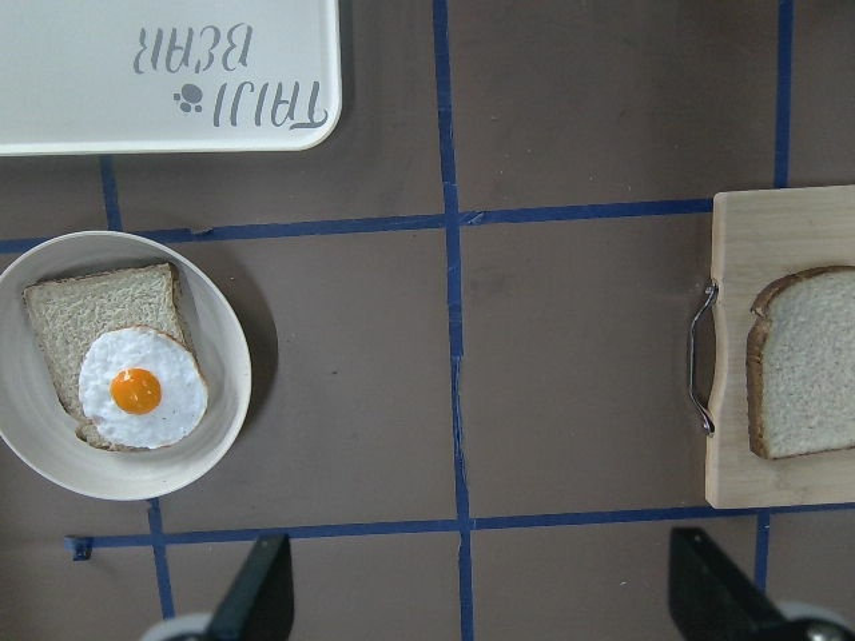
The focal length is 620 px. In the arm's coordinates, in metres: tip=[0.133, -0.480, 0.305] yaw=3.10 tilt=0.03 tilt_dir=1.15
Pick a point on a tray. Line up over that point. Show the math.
Tray: at (104, 76)
Going straight down, the gripper lands at: (452, 348)
Error right in the image ≈ -0.241 m
Error up in the image ≈ 0.197 m
Image right, in the arm's axes = (cos(yaw), sin(yaw)) = (cos(3.10), sin(3.10)) = (-0.999, 0.042)
Image up, in the arm's axes = (-sin(yaw), cos(yaw)) = (-0.042, -0.999)
Move = error right * image right + error up * image up = -0.241 * (-0.999, 0.042) + 0.197 * (-0.042, -0.999) = (0.232, -0.207) m
New position = tip + move = (0.133, -0.480) + (0.232, -0.207) = (0.365, -0.687) m
Length of the move = sqrt(0.232^2 + (-0.207)^2) = 0.311 m
Lined up already (within 0.02 m)? 0.311 >= 0.02, so no
